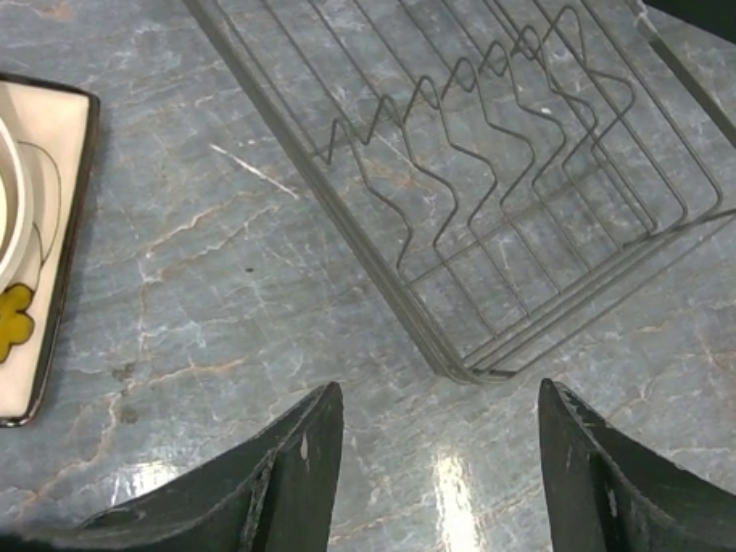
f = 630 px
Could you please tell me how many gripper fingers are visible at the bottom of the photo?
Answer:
There are two gripper fingers visible.
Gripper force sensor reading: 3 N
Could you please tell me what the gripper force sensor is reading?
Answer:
The gripper force sensor is reading 3 N.
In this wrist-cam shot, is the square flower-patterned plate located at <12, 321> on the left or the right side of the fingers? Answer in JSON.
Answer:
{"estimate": "left"}
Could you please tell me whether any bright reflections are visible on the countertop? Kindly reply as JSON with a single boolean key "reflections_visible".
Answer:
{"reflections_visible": true}
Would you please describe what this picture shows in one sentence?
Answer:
A metal wire rack sits on a grey, marble-patterned surface, with part of a cream, dark-edged dish bearing a yellow flower at the left and two dark gripper fingers at the bottom.
